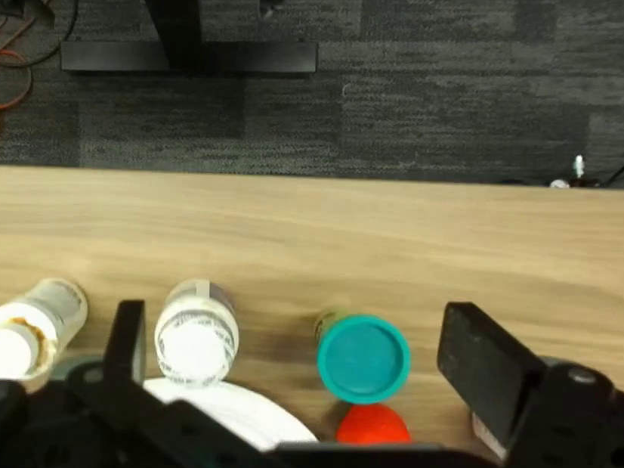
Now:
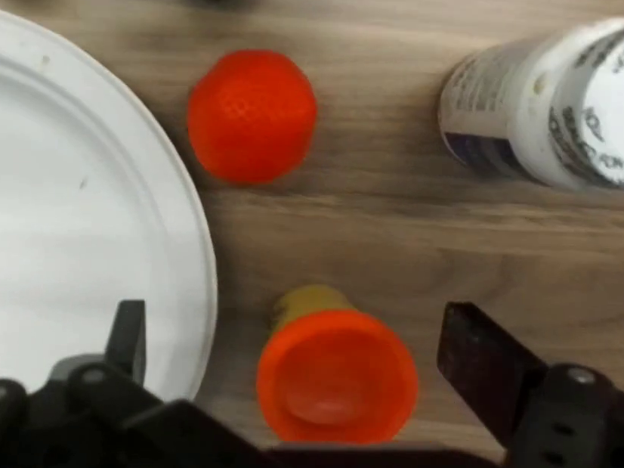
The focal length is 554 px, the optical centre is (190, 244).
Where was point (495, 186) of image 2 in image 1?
hidden
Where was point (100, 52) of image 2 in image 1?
[276, 393]
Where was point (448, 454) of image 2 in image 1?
on the gripper
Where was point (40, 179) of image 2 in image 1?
hidden
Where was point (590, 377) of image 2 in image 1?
on the gripper
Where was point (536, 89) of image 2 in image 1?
hidden
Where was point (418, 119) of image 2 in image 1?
[462, 425]
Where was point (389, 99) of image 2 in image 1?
[445, 414]
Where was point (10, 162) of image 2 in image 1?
hidden
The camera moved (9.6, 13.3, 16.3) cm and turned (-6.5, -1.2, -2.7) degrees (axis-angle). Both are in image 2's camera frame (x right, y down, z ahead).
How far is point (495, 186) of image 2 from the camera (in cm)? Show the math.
Match in image 1: hidden, so can't triangulate
Depth by eye ~ 21.4 cm
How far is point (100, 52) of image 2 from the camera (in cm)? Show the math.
Match in image 1: (276, 393)
Lens distortion: small
Corrected for the turn = (276, 393) rotated by (6.5, 1.2, 2.7) degrees = (280, 332)
Disparity in y = 332 - 52 = 280 px
Pixels from centre = 332 - 244 = 88 px
Depth = (focal length * move down - pixels from centre * move ahead) / disparity = (554 * 13.3 - 88 * 16.3) / 280 = (7368.2 - 1434.4) / 280 = 5933.8 / 280 = 21.2 cm
